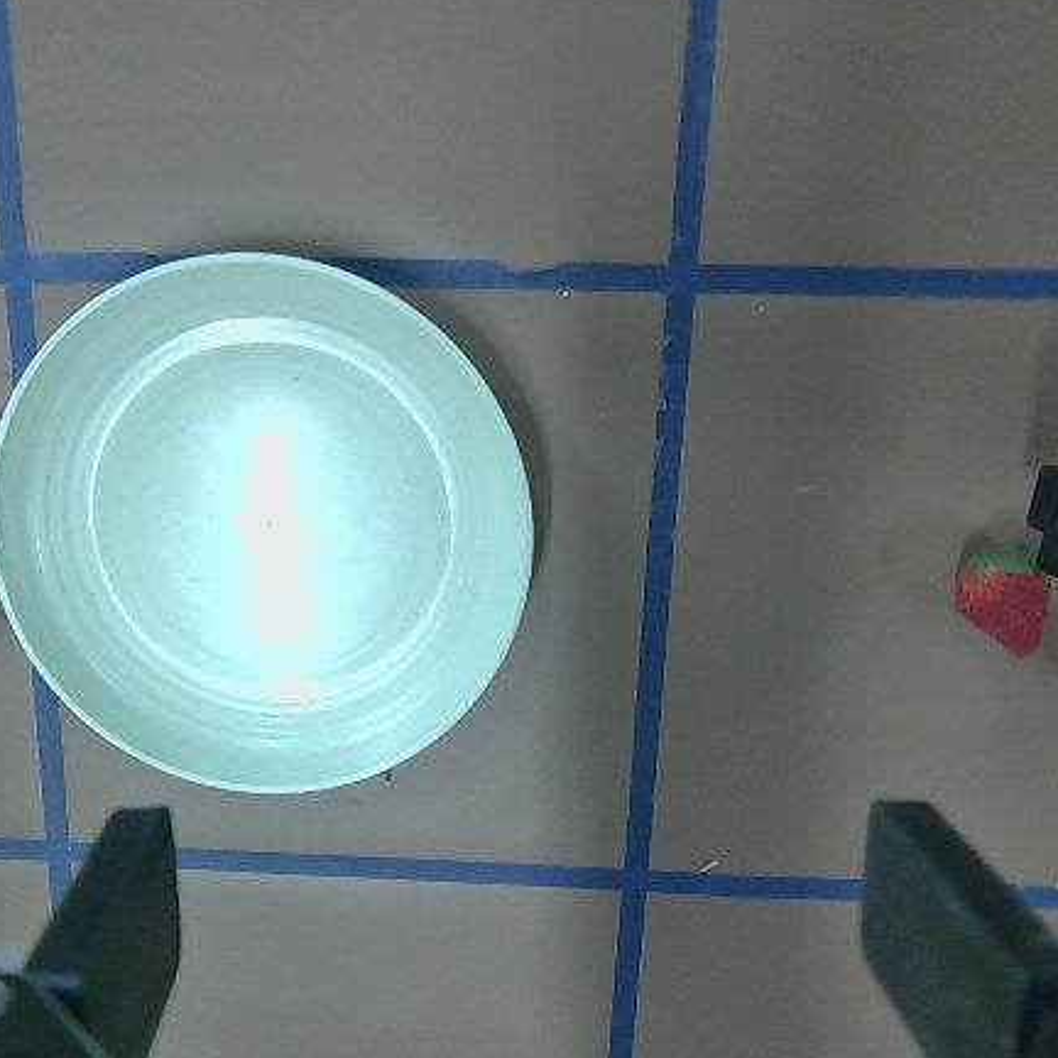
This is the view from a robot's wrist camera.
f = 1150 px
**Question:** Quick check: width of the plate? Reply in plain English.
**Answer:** I'd estimate 7.8 inches.

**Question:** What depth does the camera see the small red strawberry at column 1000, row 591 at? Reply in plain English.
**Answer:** It's roughly 15.6 inches from the lens.

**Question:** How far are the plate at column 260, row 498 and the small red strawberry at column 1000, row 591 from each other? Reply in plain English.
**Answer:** About 10.4 inches.

